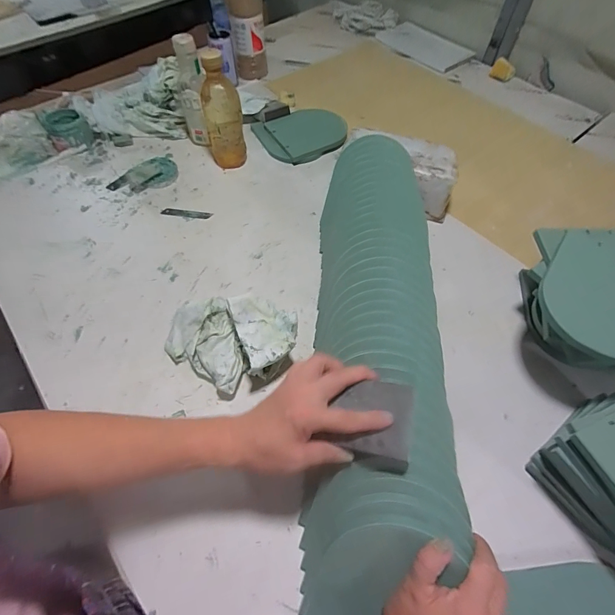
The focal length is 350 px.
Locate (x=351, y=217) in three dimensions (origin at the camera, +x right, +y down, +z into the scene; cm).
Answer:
(6.9, -14.2, 55.0)

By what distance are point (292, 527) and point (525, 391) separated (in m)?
0.382

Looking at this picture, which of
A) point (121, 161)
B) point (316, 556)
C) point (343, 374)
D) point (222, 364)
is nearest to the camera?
point (343, 374)

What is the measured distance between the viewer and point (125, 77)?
1.002 m

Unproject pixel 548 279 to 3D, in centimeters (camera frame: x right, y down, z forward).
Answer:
(31.3, -3.6, 45.5)

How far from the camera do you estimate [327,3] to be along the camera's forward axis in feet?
4.180

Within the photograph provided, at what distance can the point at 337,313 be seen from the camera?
1.529 feet

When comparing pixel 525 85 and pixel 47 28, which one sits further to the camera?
pixel 47 28

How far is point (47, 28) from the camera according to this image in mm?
1222

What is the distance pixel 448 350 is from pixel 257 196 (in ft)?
1.579

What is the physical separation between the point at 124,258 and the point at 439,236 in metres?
0.597

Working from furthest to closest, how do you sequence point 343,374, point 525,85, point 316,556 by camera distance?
point 525,85 → point 316,556 → point 343,374

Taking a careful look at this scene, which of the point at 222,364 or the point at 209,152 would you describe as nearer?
the point at 222,364

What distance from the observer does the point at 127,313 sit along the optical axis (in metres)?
0.578

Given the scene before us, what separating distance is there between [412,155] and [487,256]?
0.234 meters

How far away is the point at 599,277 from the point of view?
1.497ft

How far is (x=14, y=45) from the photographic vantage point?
1.094m

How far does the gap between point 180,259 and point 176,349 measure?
194 millimetres

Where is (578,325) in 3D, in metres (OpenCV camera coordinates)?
(0.348, 0.023, 0.448)

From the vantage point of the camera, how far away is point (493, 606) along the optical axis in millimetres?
292

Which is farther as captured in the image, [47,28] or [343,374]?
[47,28]

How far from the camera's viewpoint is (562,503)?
0.430 m

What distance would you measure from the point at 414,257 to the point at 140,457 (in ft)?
1.343
